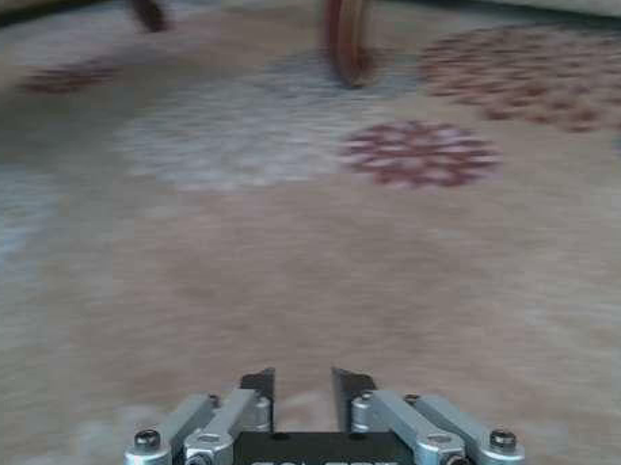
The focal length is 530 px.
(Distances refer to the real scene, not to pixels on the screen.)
Q1. Measure how far the spot at pixel x=256, y=279 and the spot at pixel x=304, y=357 are from each other. Roughly is fine. Don't use digits.
A1. twelve centimetres

Q2. is the spot at pixel x=304, y=357 further away than 30 centimetres from cam
Reply YES or NO.
A2. YES

Q3. Distance between the spot at pixel x=335, y=251 and the spot at pixel x=483, y=374 please
Roughly is fine. Don't use digits.
A3. twenty-one centimetres

Q4. farther from camera: the spot at pixel x=483, y=374 or the spot at pixel x=335, y=251?
A4. the spot at pixel x=335, y=251

Q5. Work out how far the spot at pixel x=170, y=345 is from the camera's viewpoint. Roughly is fine. Don't use digits.
A5. forty-nine centimetres

Q6. If I'm looking through this camera, how far away is the spot at pixel x=407, y=233? Roughly is fine. Don't use digits.
A6. sixty-one centimetres

Q7. Quick sanity check: the spot at pixel x=244, y=266 more than 95 centimetres out from the camera? Reply YES or NO.
A7. NO

